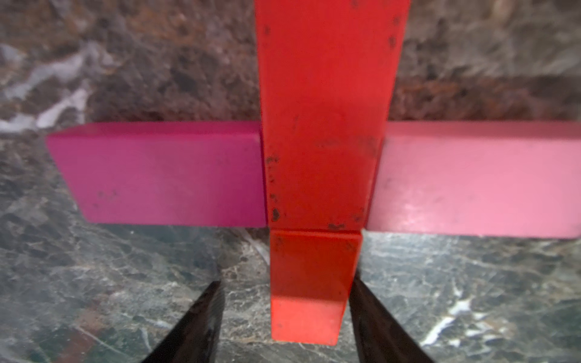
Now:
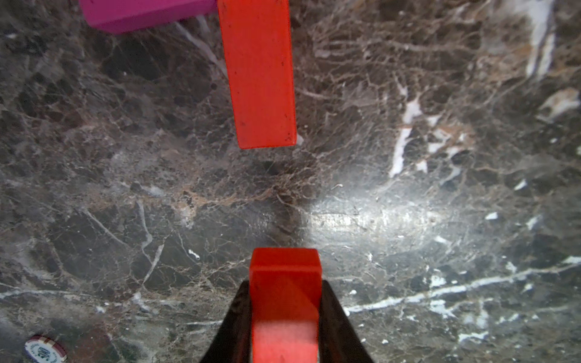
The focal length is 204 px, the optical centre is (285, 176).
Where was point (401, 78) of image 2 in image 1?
[459, 283]
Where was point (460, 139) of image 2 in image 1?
[500, 331]
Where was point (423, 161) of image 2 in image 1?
[457, 340]
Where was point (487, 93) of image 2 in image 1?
[542, 305]
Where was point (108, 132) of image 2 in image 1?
[107, 275]
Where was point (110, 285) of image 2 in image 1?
out of view
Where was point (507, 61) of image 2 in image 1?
[573, 287]
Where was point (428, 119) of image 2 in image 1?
[474, 314]
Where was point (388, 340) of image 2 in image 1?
out of view
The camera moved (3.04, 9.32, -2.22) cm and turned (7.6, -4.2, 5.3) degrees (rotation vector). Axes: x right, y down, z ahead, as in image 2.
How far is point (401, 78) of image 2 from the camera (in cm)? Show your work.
Same point in image 1: (459, 283)
Lens distortion: small, but non-square pixels can throw off triangulation
Estimated depth ~ 10.0 cm
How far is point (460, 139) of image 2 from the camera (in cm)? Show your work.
Same point in image 1: (500, 331)
Lens distortion: small, but non-square pixels can throw off triangulation
Estimated depth ~ 10.6 cm
